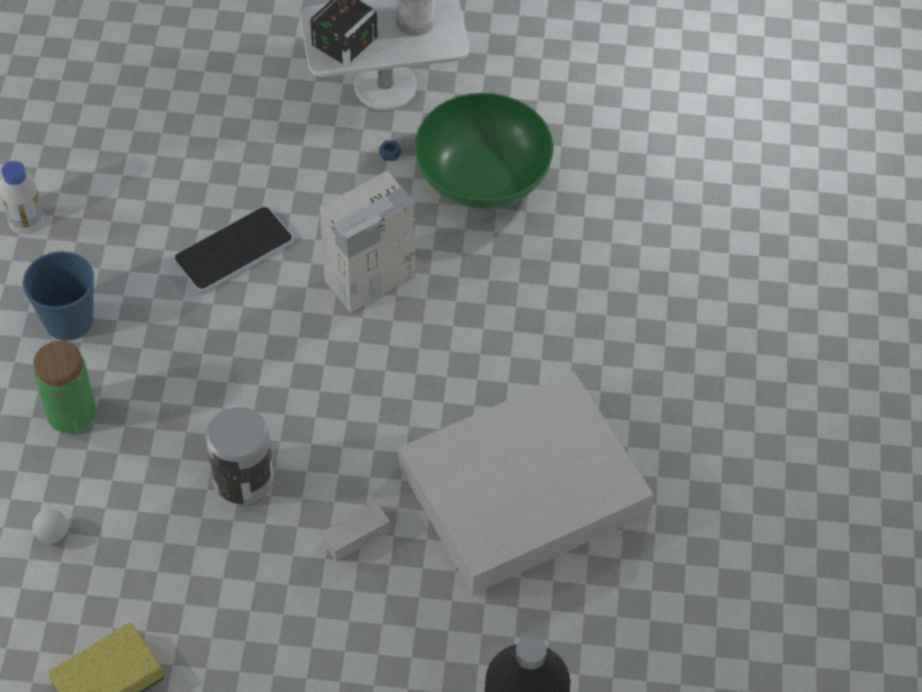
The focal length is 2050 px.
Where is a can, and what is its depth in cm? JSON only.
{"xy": [239, 455], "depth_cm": 238.5}
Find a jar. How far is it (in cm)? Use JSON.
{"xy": [64, 386], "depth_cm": 243.8}
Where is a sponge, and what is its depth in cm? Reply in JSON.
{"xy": [110, 666], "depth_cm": 232.0}
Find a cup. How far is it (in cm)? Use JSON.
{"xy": [61, 293], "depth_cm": 261.8}
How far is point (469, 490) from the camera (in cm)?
243.8
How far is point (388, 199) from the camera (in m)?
2.54
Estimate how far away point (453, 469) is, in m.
2.45
